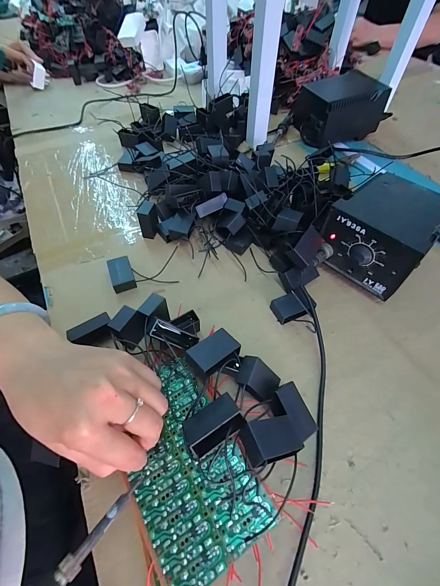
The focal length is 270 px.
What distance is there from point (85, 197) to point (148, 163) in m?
0.13

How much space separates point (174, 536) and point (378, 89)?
29.29 inches

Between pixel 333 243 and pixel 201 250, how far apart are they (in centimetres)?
18.2

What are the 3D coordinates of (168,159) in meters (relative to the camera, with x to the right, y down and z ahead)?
(-0.087, -0.226, 0.455)

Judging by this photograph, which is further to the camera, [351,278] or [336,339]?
[351,278]

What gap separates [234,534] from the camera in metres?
0.20

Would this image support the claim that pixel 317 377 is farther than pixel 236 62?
No

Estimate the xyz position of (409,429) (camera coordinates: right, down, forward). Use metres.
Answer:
(0.188, 0.135, 0.266)

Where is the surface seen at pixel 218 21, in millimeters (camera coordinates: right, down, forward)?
(-3, -633, 626)

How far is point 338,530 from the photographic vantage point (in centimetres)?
22.1

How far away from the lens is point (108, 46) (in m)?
0.76

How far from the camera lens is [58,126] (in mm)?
615

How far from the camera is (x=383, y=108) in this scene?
550 mm

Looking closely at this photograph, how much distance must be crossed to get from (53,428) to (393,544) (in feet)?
0.90

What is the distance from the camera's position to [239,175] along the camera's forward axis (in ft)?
1.33

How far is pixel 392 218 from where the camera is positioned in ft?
1.00

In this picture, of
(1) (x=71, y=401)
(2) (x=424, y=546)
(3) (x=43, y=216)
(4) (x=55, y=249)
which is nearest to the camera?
(1) (x=71, y=401)

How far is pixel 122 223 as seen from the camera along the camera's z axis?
0.44 meters

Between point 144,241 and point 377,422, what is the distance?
14.70 inches

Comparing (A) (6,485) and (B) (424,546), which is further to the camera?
(A) (6,485)

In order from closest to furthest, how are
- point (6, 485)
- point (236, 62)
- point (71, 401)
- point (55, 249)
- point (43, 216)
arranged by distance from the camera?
point (71, 401)
point (6, 485)
point (55, 249)
point (43, 216)
point (236, 62)

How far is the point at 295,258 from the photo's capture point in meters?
0.33

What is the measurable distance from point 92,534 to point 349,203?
394 millimetres
